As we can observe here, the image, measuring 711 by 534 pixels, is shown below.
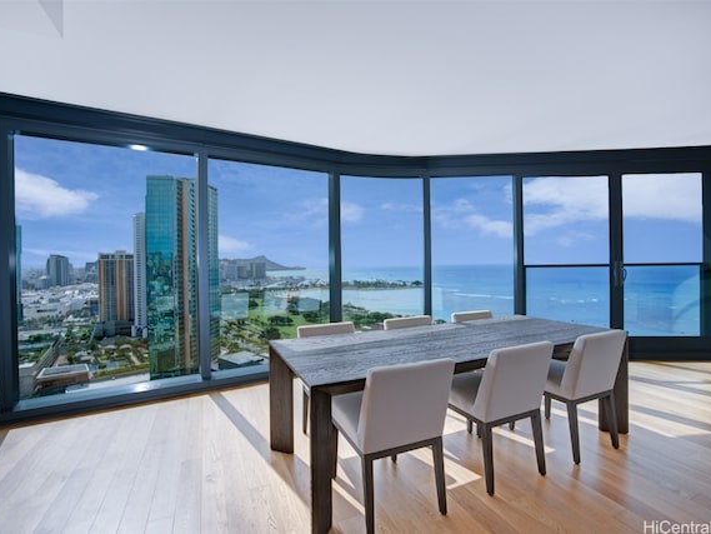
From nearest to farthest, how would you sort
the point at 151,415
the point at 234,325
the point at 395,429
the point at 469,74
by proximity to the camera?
the point at 395,429, the point at 469,74, the point at 151,415, the point at 234,325

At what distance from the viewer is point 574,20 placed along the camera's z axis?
5.88 feet

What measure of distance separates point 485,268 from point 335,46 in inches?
137

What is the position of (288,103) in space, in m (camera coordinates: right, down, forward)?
(-0.54, -1.29, 2.67)

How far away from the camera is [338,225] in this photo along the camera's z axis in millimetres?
4074

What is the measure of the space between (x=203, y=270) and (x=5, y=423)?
6.03 feet

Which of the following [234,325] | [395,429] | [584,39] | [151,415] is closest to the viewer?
[395,429]

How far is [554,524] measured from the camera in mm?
1613

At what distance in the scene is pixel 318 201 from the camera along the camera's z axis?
13.4ft

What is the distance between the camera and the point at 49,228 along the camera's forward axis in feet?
9.21

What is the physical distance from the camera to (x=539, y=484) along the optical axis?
75.0 inches

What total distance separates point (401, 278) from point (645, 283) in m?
3.00

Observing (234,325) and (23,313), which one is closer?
(23,313)

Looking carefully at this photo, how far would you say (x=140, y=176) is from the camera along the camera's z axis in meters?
3.18

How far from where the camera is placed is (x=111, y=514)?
166 centimetres

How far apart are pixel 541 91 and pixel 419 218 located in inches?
78.9

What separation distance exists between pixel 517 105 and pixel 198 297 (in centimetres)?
334

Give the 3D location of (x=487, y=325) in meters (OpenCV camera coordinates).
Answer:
(1.09, 0.49, 2.85)

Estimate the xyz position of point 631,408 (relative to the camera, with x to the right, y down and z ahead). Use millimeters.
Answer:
(2269, 1163, 2866)

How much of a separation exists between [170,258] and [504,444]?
324cm

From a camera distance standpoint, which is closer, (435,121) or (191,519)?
(191,519)

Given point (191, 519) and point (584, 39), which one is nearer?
point (191, 519)

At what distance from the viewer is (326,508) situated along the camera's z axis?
1.55 m
